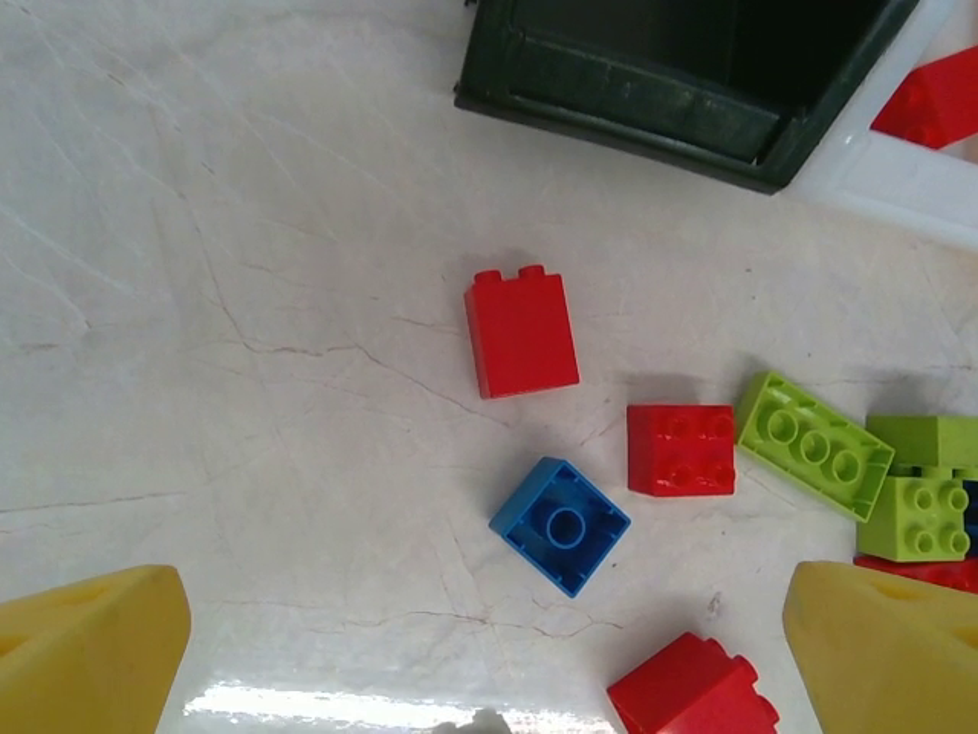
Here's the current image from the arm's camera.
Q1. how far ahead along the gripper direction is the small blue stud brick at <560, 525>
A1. Approximately 8.7 cm.

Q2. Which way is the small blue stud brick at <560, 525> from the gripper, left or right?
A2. Right.

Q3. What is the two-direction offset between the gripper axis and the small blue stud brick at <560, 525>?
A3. Right: 2.6 cm; down: 6.1 cm.

